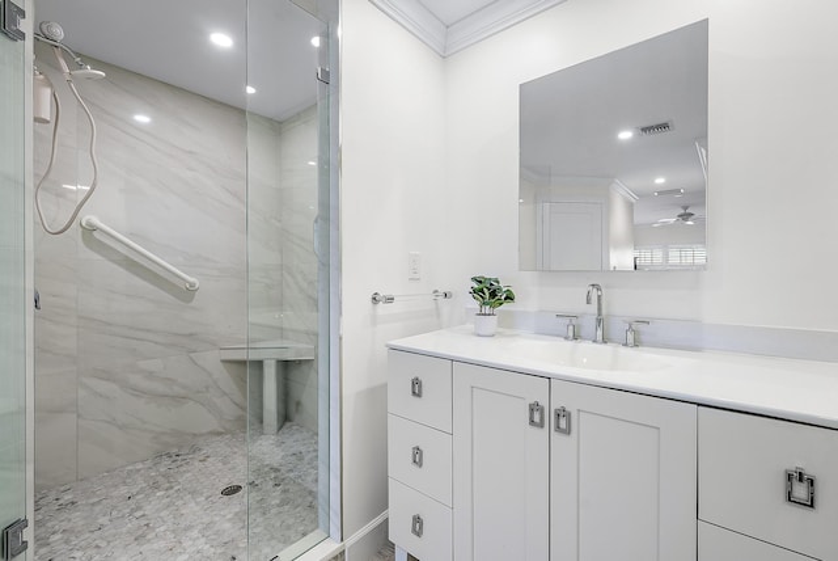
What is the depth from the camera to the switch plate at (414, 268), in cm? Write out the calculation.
Edge pixels: (414, 251), (414, 280)
Actual span parallel to the image plane ≈ 13.7 cm
Apparent span = 280 - 251 = 29 px
Focal length ≈ 350 px
Distance = focal length · actual span / apparent span = 350 · 13.7 / 29 = 165.3 cm
